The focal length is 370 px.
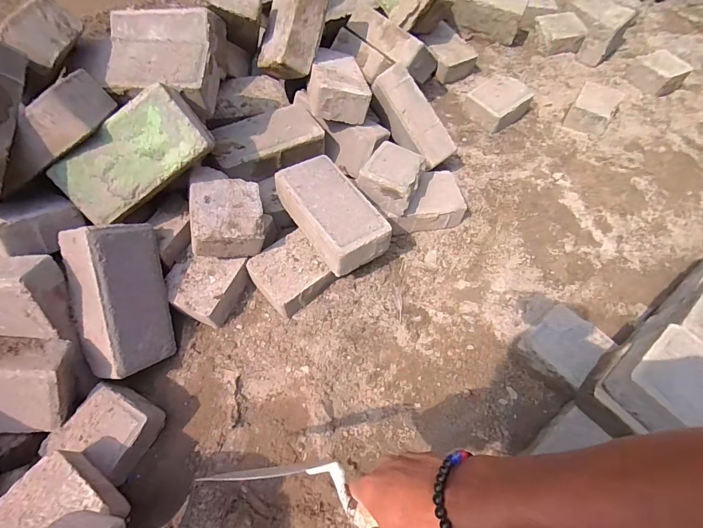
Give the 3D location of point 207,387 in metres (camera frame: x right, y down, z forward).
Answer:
(-0.226, 0.193, 0.583)

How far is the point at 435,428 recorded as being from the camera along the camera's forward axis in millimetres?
555

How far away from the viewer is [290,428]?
554 mm

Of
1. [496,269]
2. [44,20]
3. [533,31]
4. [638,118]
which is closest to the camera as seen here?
[44,20]

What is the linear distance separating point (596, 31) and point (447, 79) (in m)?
0.397

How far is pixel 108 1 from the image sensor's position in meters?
0.965

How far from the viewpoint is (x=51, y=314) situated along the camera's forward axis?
48.0 centimetres

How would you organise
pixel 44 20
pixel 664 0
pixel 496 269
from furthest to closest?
1. pixel 664 0
2. pixel 496 269
3. pixel 44 20

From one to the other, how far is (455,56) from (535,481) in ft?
2.978

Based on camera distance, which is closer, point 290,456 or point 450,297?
point 290,456

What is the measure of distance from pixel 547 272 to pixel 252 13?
71.1 cm

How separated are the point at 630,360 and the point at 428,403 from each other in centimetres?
27.0

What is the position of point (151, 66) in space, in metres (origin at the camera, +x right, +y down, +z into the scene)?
(-0.300, -0.296, 0.559)

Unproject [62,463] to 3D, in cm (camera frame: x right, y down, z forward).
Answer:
(-32.6, 22.6, 42.1)

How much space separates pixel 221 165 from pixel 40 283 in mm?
313

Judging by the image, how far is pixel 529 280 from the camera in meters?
0.683

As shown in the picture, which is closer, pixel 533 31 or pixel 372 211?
pixel 372 211

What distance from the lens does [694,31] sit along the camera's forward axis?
104.4 centimetres

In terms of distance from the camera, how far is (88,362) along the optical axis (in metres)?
0.509

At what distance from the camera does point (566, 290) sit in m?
0.673

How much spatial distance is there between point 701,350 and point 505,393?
0.241 m

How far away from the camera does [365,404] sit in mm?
578

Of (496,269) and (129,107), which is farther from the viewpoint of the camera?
(496,269)
